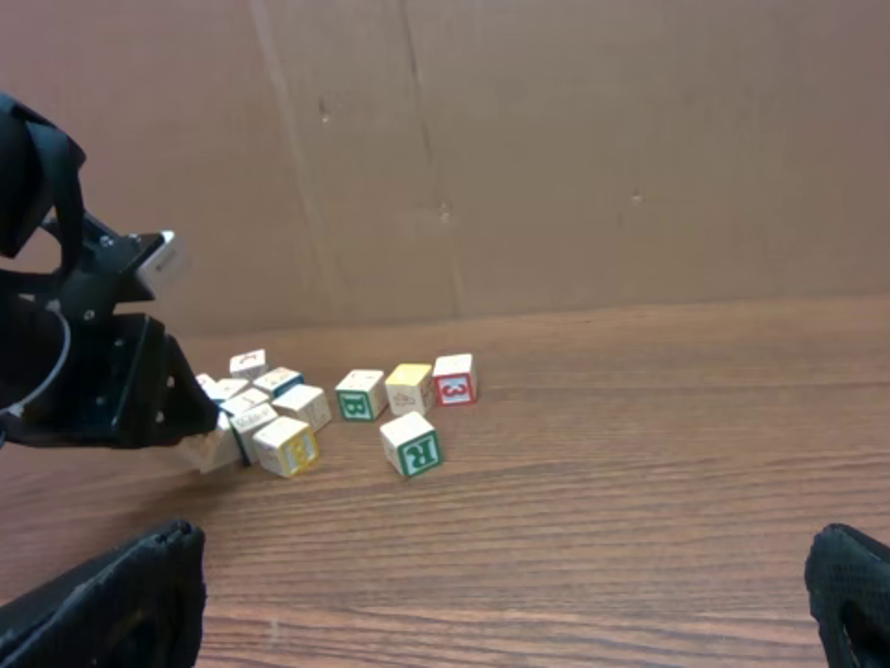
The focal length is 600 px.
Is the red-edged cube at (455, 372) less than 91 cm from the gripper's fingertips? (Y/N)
Y
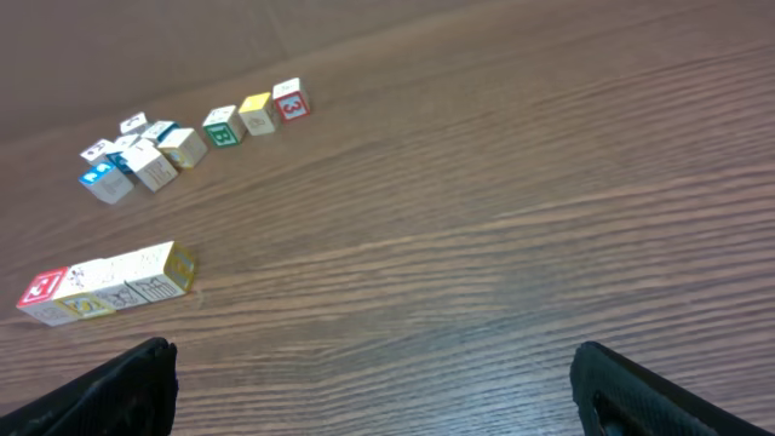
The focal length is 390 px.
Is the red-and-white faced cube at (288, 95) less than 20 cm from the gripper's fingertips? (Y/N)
N
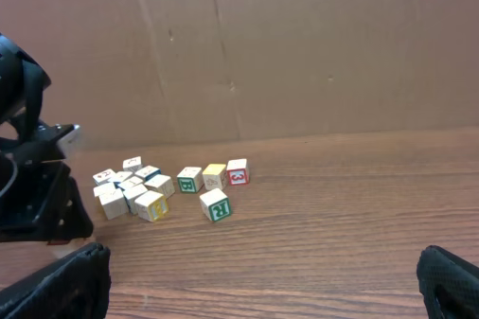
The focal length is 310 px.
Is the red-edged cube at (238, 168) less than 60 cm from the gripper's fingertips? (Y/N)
Y
